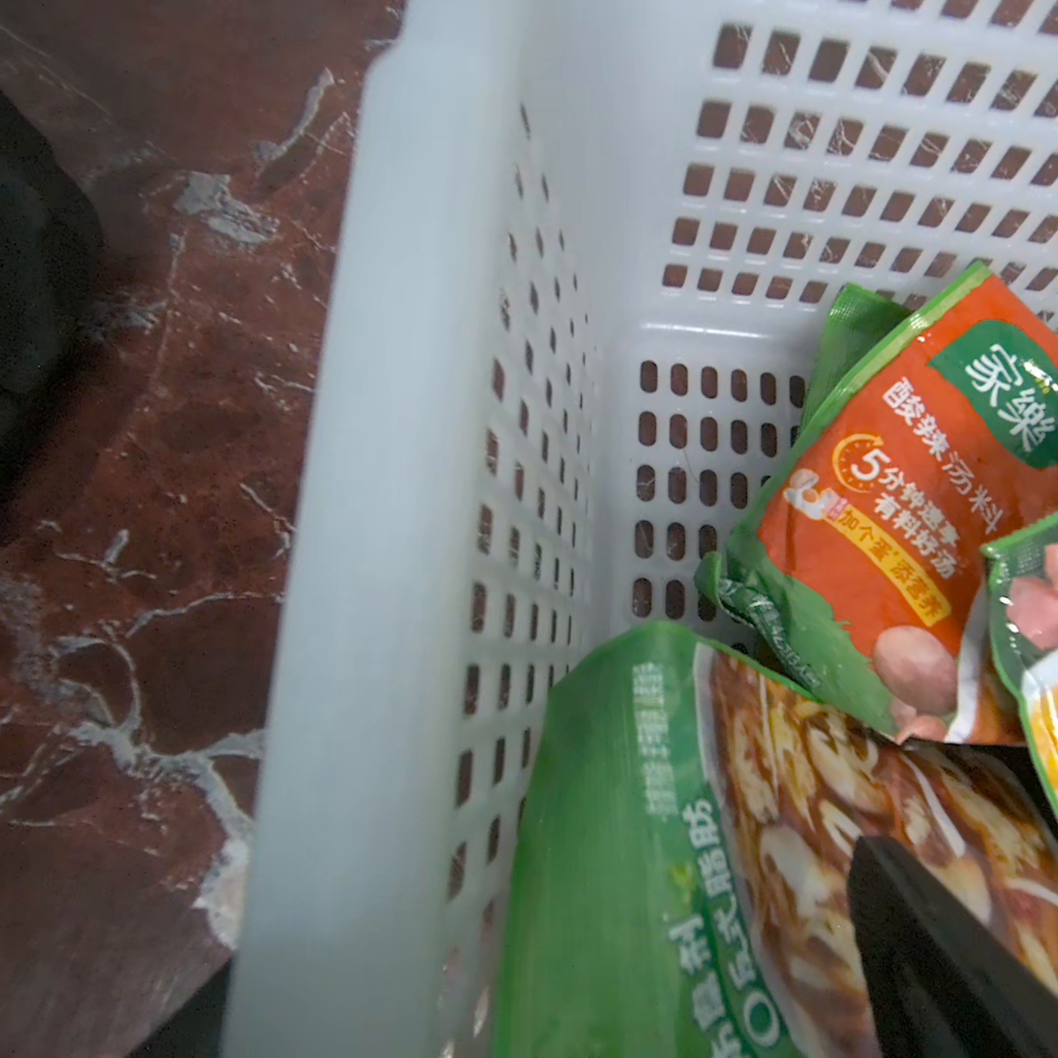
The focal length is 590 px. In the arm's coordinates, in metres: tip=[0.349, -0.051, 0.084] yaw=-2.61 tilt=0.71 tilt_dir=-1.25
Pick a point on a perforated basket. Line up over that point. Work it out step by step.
Perforated basket: pixel (861, 163)
Going straight down, the gripper lands at: (574, 786)
Gap right in the image ≈ 0.060 m
Gap up in the image ≈ 0.137 m
Image right, in the arm's axes = (cos(yaw), sin(yaw)) = (cos(-2.61), sin(-2.61)) = (-0.862, -0.507)
Image up, in the arm's axes = (-sin(yaw), cos(yaw)) = (0.507, -0.862)
Move = gap right × image right + gap up × image up = 0.060 × (-0.862, -0.507) + 0.137 × (0.507, -0.862) = (0.018, -0.149) m
Target = tip + move = (0.349, -0.051) + (0.018, -0.149) = (0.367, -0.200) m
Length of the move = √(0.018² + (-0.149)²) = 0.150 m
Lined up to begin with (within 0.02 m)? 0.150 ≥ 0.02, so no
